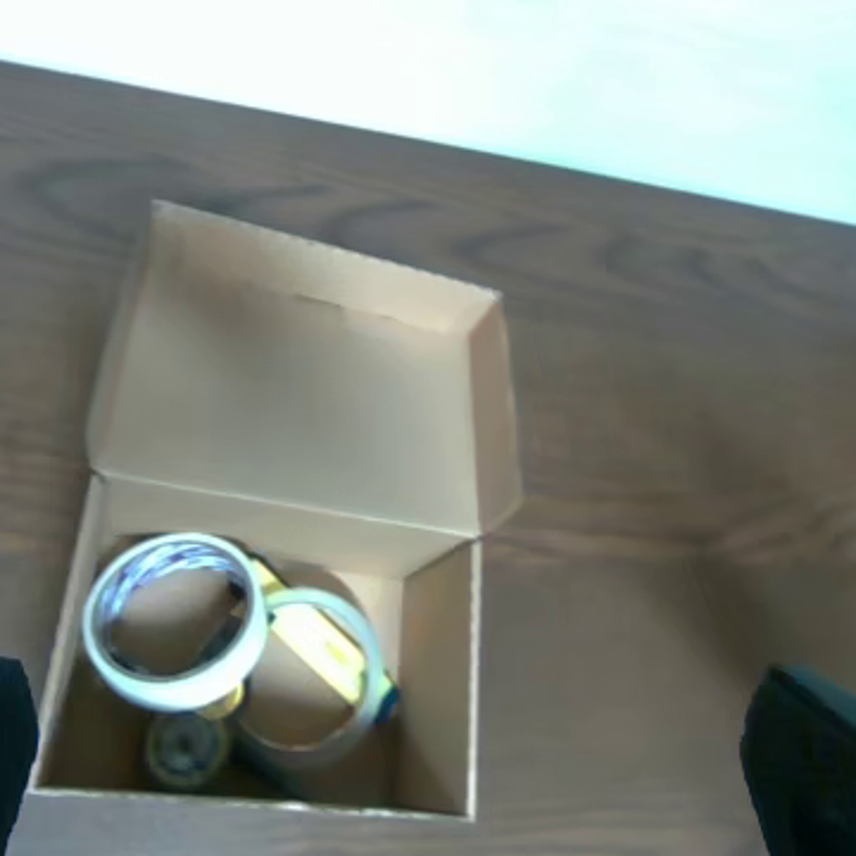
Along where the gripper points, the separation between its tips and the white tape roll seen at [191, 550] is 27.7 cm.
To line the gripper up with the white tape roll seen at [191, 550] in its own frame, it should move 10.5 cm to the left and 17.2 cm down.
